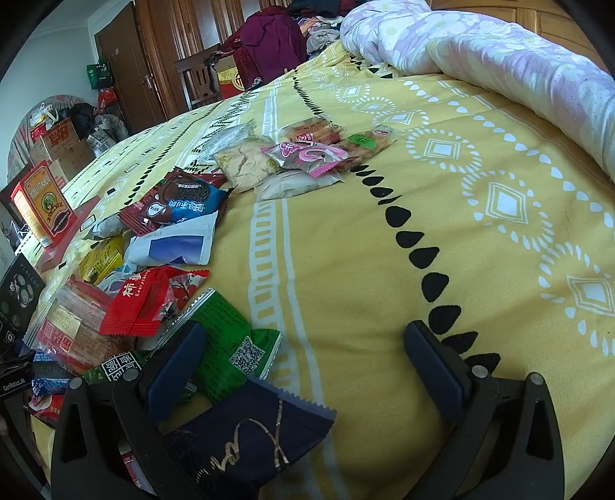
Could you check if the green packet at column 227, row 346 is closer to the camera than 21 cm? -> yes
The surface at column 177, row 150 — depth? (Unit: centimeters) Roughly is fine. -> 39 cm
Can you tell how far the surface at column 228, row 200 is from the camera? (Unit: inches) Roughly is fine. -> 8 in
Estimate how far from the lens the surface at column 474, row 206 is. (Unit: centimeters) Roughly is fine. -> 13 cm
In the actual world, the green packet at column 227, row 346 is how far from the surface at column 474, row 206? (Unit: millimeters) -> 170 mm
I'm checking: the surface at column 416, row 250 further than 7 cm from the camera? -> yes
